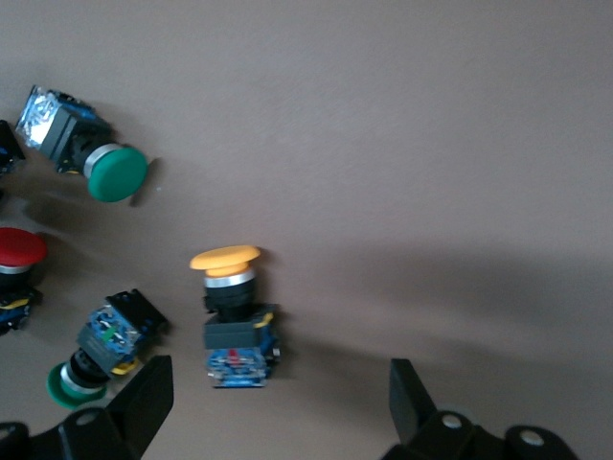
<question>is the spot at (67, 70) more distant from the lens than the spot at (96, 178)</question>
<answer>Yes.</answer>
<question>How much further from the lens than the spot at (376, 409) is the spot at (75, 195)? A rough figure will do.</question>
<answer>Behind the spot at (376, 409), at a greater camera distance, sits the spot at (75, 195), by 4 centimetres.</answer>
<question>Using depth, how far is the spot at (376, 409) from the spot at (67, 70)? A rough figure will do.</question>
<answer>The estimated distance from the spot at (67, 70) to the spot at (376, 409) is 30 centimetres.</answer>
